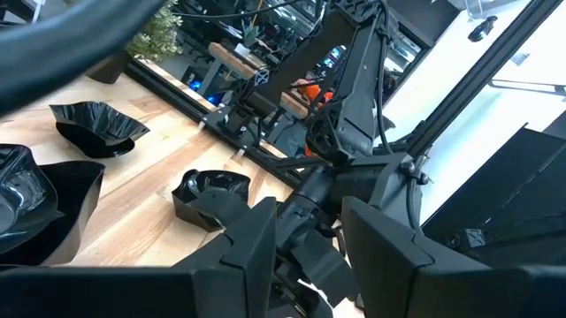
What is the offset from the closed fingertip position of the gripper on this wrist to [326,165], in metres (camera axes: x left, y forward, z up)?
(-0.033, 0.187, 0.016)

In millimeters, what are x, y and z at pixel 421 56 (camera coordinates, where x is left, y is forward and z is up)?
(-2062, 4297, 1592)

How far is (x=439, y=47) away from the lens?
163.36 inches

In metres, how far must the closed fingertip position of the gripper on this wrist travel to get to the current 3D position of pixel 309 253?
0.143

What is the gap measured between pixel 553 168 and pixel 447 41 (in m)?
2.520

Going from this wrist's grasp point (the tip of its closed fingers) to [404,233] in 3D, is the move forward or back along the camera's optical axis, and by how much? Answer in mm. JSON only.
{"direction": "back", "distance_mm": 35}

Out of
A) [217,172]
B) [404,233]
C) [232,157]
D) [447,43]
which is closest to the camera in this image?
[404,233]

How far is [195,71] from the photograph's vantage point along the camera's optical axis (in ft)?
8.587

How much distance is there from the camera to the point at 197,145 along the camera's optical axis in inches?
22.44

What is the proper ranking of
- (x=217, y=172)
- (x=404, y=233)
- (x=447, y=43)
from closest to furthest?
(x=404, y=233), (x=217, y=172), (x=447, y=43)

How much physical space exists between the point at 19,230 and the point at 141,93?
47.5 centimetres

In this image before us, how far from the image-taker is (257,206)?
96 millimetres

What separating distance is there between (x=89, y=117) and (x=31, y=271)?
41.8 centimetres

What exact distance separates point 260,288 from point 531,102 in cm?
413.2

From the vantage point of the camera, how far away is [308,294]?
0.282 metres

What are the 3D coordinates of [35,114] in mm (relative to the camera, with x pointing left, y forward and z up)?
(321, 365, 62)

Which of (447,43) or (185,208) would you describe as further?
(447,43)

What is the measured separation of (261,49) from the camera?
221.3 cm

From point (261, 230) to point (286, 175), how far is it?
0.604 m

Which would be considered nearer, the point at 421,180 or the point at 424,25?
the point at 421,180

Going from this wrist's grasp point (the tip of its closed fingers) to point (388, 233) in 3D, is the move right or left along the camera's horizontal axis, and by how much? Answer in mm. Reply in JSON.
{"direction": "right", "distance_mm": 17}

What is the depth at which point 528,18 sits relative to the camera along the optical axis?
0.546 meters

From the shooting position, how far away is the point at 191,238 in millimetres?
355

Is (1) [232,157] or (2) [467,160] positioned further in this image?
(2) [467,160]

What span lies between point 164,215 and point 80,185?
0.471 feet

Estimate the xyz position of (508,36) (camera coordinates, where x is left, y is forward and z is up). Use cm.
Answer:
(-44.1, 55.7, 24.8)

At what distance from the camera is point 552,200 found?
7.058 feet
